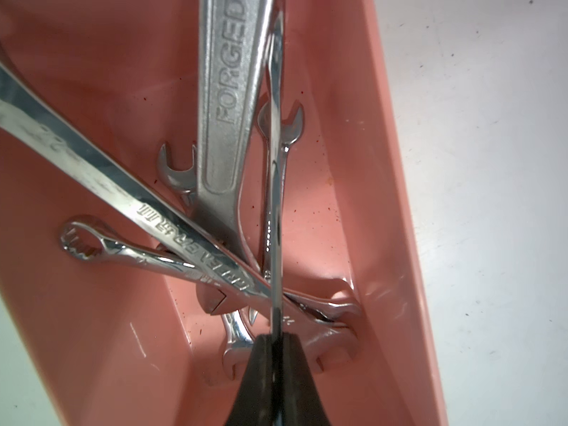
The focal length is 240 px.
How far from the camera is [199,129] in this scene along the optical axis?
0.291 feet

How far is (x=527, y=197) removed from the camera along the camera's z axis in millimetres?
160

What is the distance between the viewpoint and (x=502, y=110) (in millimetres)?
151

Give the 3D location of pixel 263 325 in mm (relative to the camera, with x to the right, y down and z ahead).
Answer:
(-15, 78, 179)

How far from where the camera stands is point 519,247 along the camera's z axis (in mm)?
167

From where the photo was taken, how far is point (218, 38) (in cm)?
8.0

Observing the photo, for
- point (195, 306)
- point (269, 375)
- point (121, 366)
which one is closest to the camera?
point (269, 375)

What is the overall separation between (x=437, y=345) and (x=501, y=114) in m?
0.157

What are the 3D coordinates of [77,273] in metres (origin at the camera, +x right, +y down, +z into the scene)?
(-0.102, 0.028, 0.117)

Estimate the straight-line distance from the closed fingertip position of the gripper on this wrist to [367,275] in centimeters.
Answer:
7.7

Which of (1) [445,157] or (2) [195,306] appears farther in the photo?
(2) [195,306]

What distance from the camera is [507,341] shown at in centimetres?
18.0

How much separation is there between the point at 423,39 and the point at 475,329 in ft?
0.630

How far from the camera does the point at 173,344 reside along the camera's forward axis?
0.568 feet

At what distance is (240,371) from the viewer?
7.36 inches

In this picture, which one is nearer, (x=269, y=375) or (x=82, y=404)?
(x=269, y=375)

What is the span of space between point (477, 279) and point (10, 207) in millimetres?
264

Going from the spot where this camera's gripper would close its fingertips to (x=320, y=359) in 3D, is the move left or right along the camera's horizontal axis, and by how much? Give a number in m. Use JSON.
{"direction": "right", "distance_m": 0.027}

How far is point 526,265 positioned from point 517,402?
10.6cm

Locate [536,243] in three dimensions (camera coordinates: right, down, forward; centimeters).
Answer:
(17.4, 1.9, 16.6)

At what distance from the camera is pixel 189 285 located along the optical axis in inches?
7.06

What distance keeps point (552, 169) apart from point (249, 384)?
21.7 cm

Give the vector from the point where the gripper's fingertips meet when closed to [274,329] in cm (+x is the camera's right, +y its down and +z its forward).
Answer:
(-0.3, -0.4, 0.4)

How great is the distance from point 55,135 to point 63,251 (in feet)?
0.201

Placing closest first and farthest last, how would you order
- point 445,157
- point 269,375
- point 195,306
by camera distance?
point 269,375, point 445,157, point 195,306

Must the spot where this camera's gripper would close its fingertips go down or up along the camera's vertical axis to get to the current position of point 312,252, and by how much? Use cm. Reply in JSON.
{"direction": "up", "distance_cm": 2.3}
